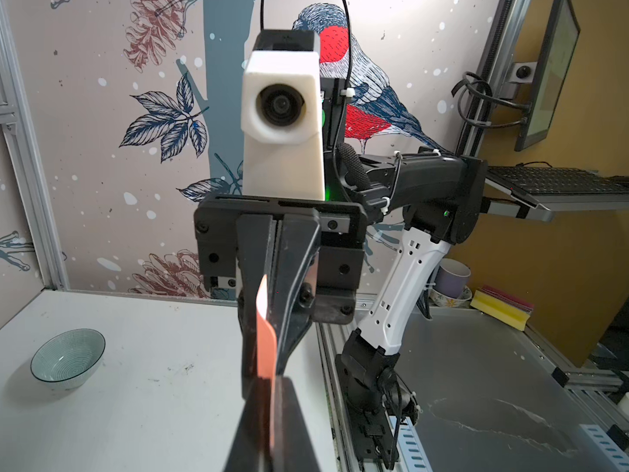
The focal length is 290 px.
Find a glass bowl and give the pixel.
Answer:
[66,359]

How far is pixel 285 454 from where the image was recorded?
2.60 inches

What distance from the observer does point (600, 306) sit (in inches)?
43.72

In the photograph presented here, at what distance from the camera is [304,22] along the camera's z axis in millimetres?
583

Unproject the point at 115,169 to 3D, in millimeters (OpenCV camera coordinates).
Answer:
(-480, -150, 647)

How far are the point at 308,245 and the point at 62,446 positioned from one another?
0.56 metres

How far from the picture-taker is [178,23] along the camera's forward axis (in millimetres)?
546

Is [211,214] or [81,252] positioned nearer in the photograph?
[211,214]

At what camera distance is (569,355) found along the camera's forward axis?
3.947 ft

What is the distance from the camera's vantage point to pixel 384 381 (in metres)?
0.53

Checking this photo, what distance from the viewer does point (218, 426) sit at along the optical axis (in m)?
0.50

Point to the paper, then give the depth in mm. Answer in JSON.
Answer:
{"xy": [266, 343], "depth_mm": 99}

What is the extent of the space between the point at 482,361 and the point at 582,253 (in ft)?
1.74

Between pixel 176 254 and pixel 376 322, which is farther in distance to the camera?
pixel 176 254

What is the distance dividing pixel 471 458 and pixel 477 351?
0.909ft

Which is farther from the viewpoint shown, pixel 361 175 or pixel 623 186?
pixel 623 186

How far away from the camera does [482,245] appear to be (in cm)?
93.0

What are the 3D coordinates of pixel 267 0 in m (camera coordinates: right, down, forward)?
(-0.094, -0.437, 0.557)

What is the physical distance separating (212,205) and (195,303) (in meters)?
0.66
